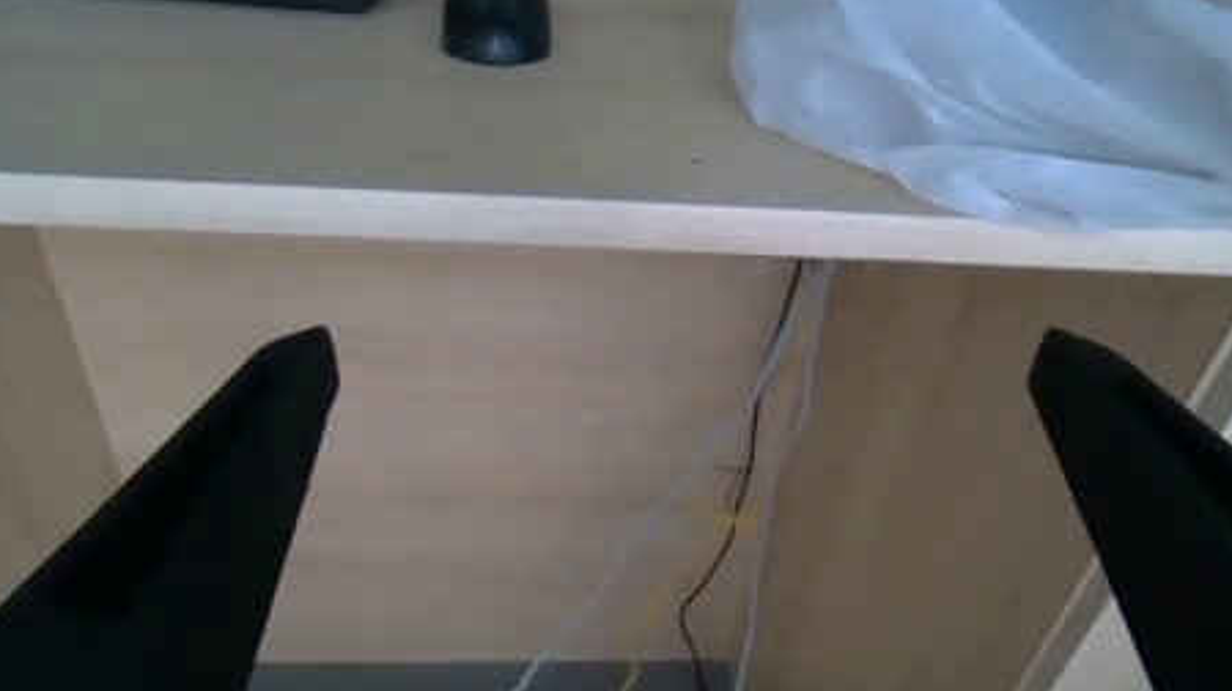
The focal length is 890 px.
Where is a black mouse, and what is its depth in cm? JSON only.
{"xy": [495, 4], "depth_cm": 40.3}
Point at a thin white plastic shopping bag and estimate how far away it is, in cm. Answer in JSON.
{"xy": [1074, 91], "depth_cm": 29.4}
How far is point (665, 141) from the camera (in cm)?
34.9
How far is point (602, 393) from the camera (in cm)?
92.8
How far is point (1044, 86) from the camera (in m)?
0.298
